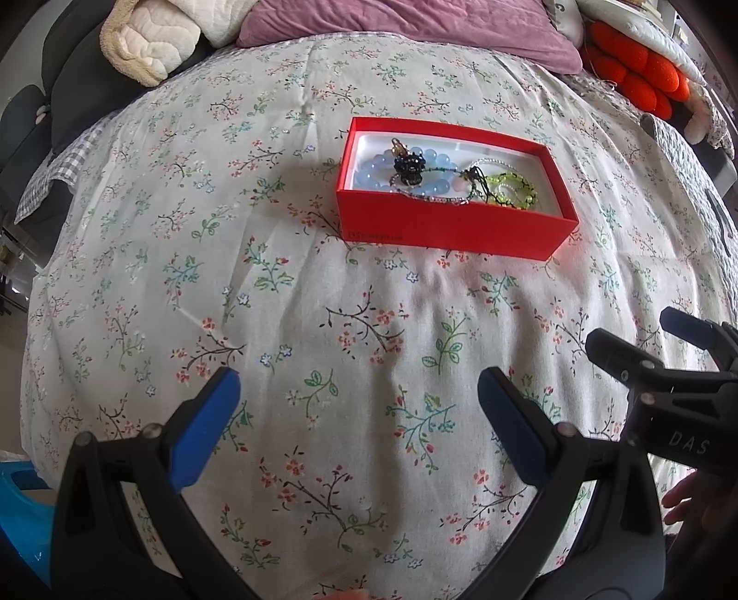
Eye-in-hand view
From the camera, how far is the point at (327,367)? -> 6.9 in
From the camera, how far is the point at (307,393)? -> 6.7 in
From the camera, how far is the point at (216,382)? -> 3.6 in
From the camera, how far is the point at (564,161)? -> 10.1 in
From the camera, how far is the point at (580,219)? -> 8.7 in
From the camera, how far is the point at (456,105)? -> 11.4 in
